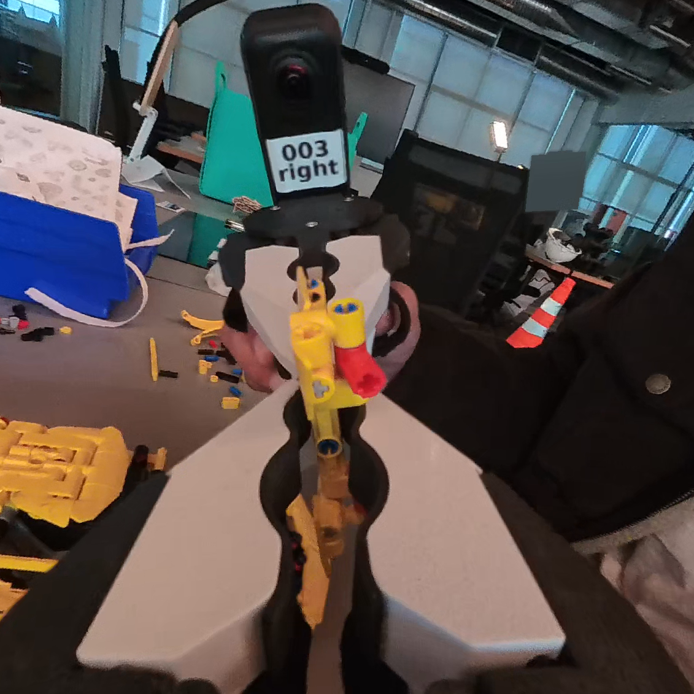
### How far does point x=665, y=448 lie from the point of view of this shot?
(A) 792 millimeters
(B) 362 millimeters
(B) 362 millimeters

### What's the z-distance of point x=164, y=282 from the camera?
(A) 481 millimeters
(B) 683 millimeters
(B) 683 millimeters

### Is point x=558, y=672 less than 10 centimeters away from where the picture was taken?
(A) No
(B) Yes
(B) Yes

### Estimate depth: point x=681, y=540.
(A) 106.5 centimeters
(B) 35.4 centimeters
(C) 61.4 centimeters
(B) 35.4 centimeters

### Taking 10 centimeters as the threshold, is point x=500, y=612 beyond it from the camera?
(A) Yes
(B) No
(B) No

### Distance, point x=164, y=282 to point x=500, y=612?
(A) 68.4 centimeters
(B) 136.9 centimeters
(A) 68.4 centimeters

